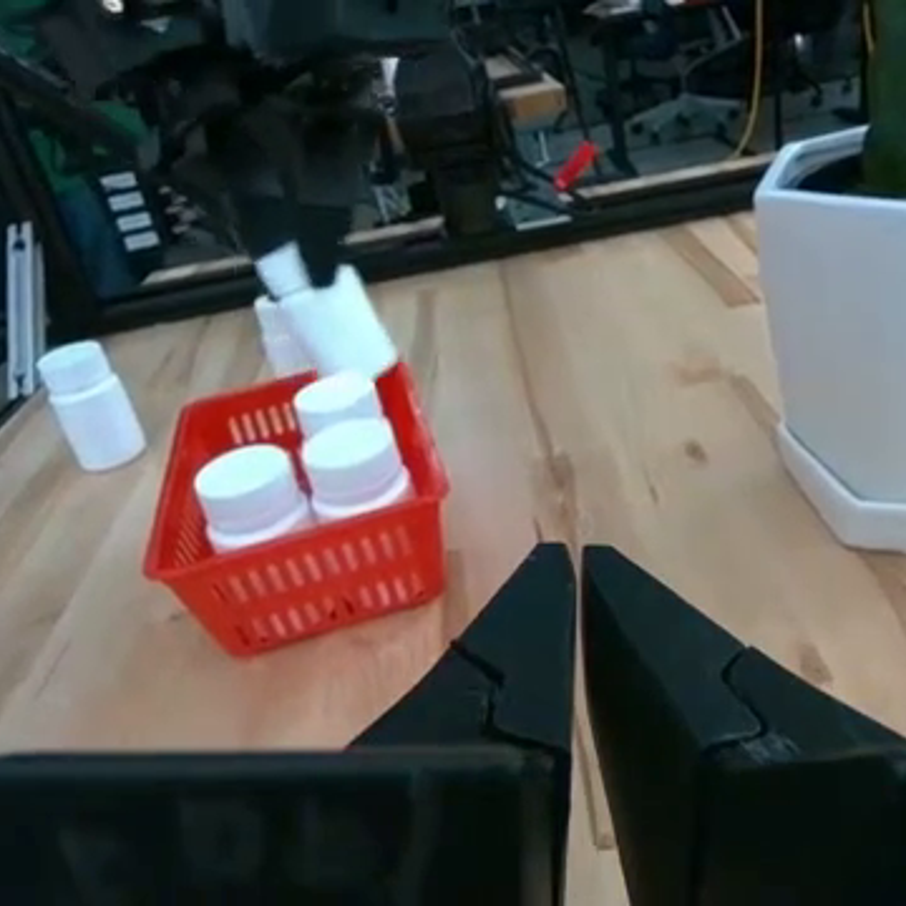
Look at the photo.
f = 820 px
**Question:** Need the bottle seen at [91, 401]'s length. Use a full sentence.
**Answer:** The maximum extent of the bottle seen at [91, 401] is roughly 7.6 centimeters.

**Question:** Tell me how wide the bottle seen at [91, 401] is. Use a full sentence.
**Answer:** For the bottle seen at [91, 401], the width is 4.2 centimeters.

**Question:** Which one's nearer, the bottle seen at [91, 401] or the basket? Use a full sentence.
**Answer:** For the bottle seen at [91, 401] versus the basket, closer to the camera is the basket.

